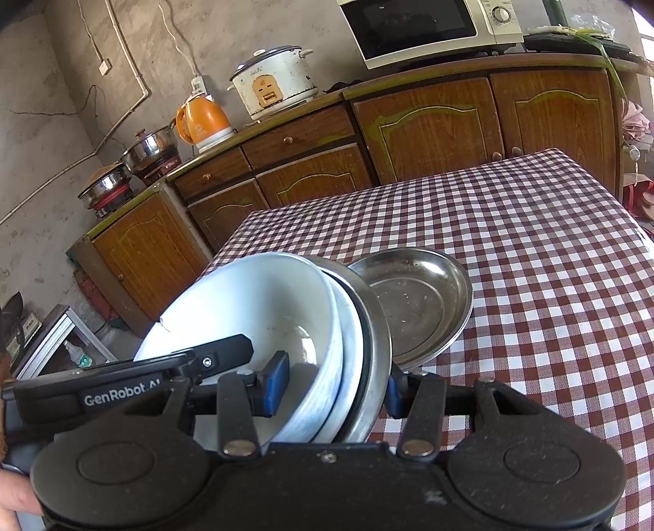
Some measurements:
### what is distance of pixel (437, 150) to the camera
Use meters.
That's 0.740 m.

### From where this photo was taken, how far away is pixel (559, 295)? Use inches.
Depth: 11.6 in.

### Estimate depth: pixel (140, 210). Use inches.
Around 42.0 in.

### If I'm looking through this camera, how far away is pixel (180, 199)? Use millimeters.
Its depth is about 1155 mm.

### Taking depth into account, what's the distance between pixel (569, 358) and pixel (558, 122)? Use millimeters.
approx 702 mm

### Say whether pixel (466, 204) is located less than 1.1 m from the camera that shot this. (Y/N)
Y

